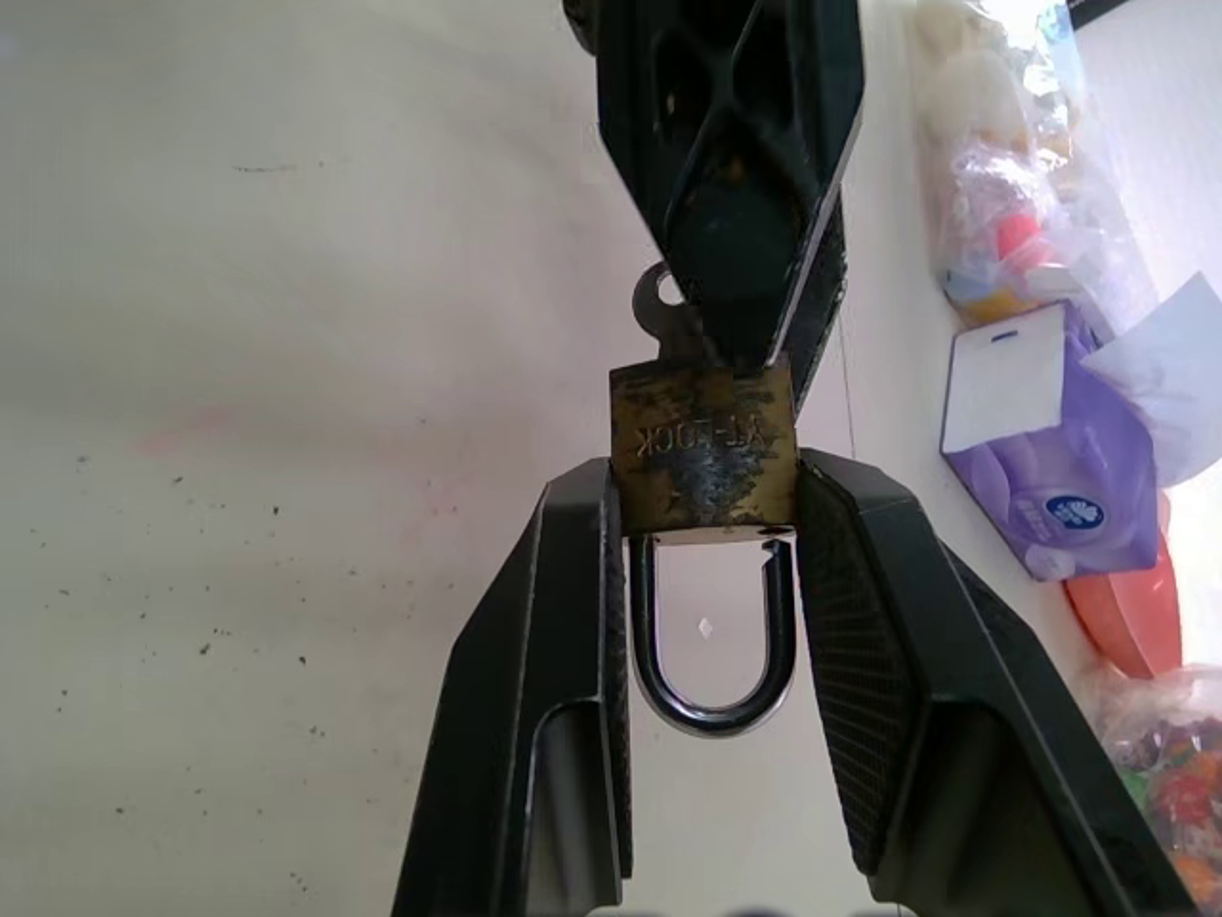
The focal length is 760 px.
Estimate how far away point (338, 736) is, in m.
0.147
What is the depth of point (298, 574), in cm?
15.0
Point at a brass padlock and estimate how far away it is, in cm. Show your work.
Position in the image: (701, 434)
Edge pixels: (613, 452), (795, 450)
Size in the image = sqrt((795 - 613)^2 + (452 - 450)^2) = 182 px
Actual size: about 2.2 cm
Distance = focal length * actual size / size in the image = 760 * 2.2 / 182 = 9.2 cm
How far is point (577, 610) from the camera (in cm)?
6.7
